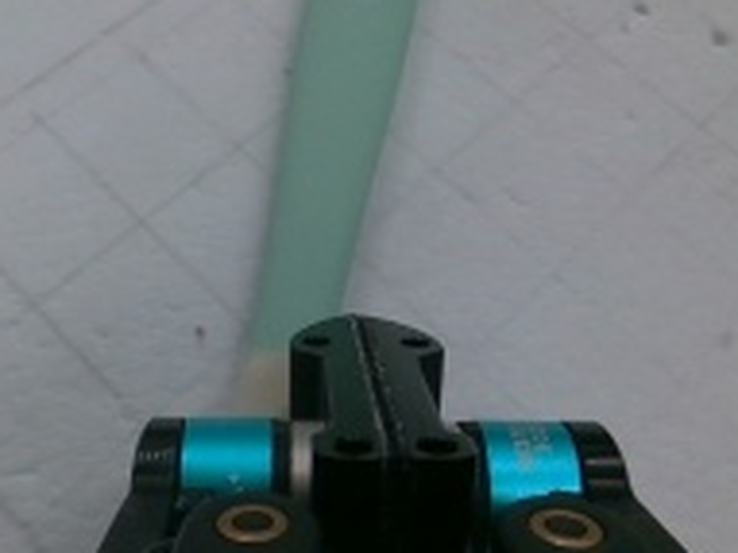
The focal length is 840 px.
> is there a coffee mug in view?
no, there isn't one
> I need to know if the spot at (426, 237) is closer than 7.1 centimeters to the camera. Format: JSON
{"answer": false}
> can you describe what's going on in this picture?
a black gripper with bright blue cylindrical parts pokes in from the bottom of the view. beyond it, a long flat green strip, with a paler beige bit near the gripper, lies on a whitish surface marked with faint crisscrossing lines and a few dark specks.
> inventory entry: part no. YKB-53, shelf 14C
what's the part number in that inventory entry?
the part number is YKB-53.
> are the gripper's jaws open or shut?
shut, pressed together
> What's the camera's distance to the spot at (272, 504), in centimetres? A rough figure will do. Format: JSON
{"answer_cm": 7}
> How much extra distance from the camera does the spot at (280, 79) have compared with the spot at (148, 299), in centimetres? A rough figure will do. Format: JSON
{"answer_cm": 2}
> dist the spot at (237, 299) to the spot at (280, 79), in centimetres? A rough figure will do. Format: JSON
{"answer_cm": 4}
